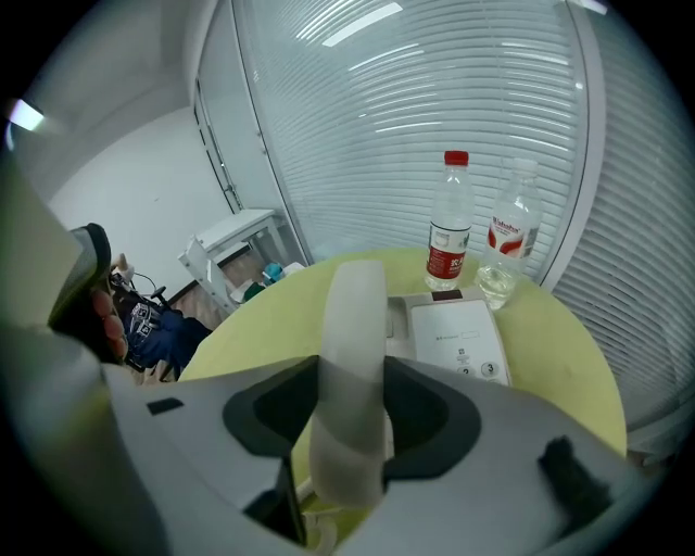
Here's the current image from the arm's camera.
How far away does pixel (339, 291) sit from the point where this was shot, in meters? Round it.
0.12 meters
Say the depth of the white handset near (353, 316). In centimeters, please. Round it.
11 centimeters
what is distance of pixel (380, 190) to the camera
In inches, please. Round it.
18 inches
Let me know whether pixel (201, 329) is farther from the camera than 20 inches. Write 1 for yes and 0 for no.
1
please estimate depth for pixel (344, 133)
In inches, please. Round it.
16 inches
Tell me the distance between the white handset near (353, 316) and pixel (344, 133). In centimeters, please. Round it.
54 centimeters
